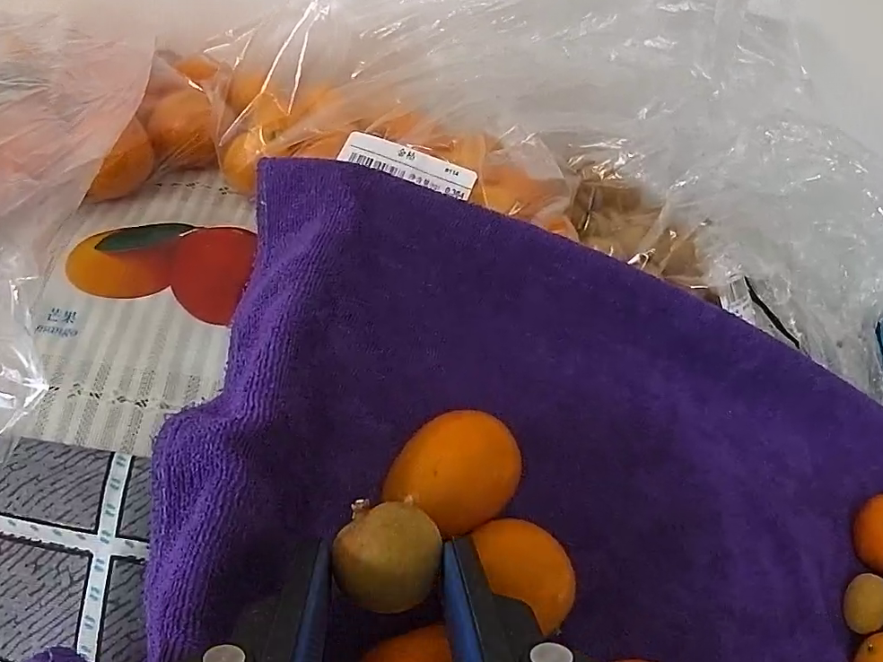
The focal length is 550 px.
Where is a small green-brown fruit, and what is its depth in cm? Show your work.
Pixel: (390, 549)
Opposite edges: (386, 502), (386, 613)
Size in the image = 613 - 502 = 111 px
True size ≈ 2.5 cm
Distance = focal length · true size / size in the image = 550 · 2.5 / 111 = 12.4 cm
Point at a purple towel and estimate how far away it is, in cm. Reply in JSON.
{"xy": [699, 468], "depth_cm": 19.4}
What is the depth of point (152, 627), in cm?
9.7
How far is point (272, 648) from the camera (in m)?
0.081
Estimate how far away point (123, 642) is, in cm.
11.7
